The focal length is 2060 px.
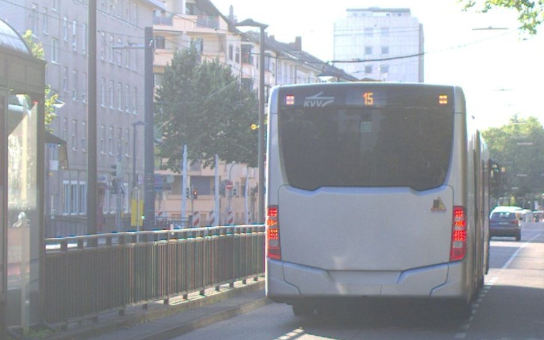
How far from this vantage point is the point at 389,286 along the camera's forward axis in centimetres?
2499

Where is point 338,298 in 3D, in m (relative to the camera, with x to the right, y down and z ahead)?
(0.81, 1.55, 25.09)

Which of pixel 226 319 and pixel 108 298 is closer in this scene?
pixel 108 298

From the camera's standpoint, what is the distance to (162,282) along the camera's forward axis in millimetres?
24718

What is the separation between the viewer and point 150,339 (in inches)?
838

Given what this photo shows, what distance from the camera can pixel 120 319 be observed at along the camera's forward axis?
896 inches

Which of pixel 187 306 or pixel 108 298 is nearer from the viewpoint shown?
pixel 108 298

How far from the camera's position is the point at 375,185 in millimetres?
25082

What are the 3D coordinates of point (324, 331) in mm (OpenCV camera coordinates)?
(637, 1972, 25328)

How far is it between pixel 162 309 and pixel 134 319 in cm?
208

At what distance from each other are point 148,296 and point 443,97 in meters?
4.37

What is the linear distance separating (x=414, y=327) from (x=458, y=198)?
2.32 metres

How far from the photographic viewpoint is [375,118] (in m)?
25.0

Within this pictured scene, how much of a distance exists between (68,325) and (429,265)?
637 centimetres

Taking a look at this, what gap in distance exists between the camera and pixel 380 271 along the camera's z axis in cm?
2503

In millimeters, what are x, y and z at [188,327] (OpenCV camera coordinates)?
(-962, 1792, 23679)

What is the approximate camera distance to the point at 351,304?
25864 millimetres

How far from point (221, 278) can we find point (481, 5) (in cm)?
4575

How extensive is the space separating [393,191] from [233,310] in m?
3.38

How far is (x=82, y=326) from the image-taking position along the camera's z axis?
67.2 feet
